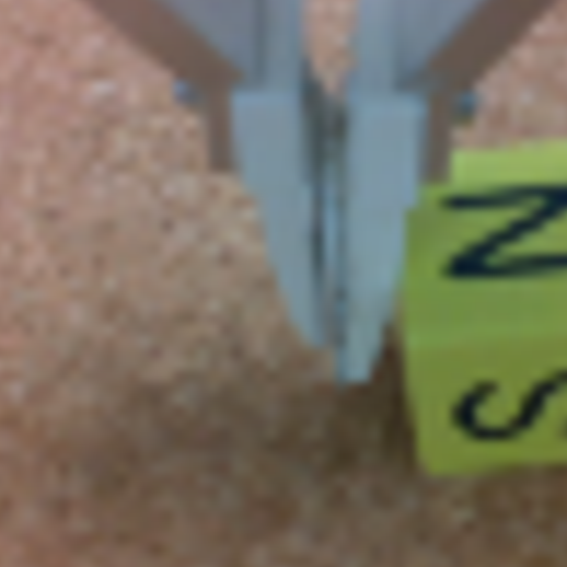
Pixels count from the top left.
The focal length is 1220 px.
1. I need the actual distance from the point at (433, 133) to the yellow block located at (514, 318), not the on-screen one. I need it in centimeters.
roughly 2.8 centimeters
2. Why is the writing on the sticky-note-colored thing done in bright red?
It isn't red; the writing is dark, nearly black.
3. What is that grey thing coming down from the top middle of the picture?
The gripper's pair of jaws
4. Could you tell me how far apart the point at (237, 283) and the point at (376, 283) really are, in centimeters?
roughly 5.4 centimeters
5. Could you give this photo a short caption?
Gripper poised above a speckled tan surface
